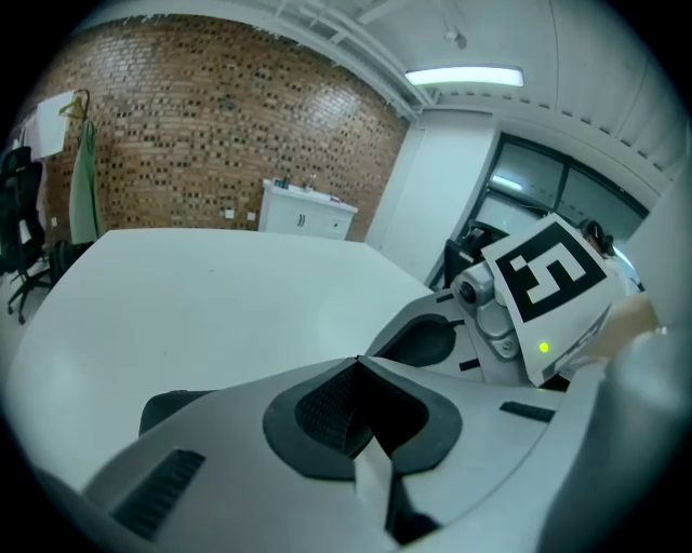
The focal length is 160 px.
Input: Does the camera see the spot at (261, 339) from a shorter distance than the spot at (413, 265)? Write 1 for yes and 0 for no.
Output: 1
Input: closest to cam between the spot at (471, 200) and the spot at (213, 212)? Tell me briefly.
Output: The spot at (213, 212) sits closer.
Input: Give me the depth of the spot at (423, 221). Give it in m. Tell me briefly.
Output: That's 2.03 m.
Input: I want to know how far the spot at (321, 234) is from the camera. Give it in m. Tell me briefly.
Output: Roughly 1.76 m from the viewpoint.
Input: Can you measure the spot at (261, 339) to the spot at (423, 221) in m? Tell me briefly.
Output: Just about 2.27 m.
Input: What distance separates the spot at (263, 191) from the camera in m? Tell me briefly.
Output: Approximately 1.52 m.
Input: What is the Euclidean distance between the spot at (471, 200) and the spot at (263, 191) in m? Tell me briefly.
Output: Around 2.39 m, point to point.
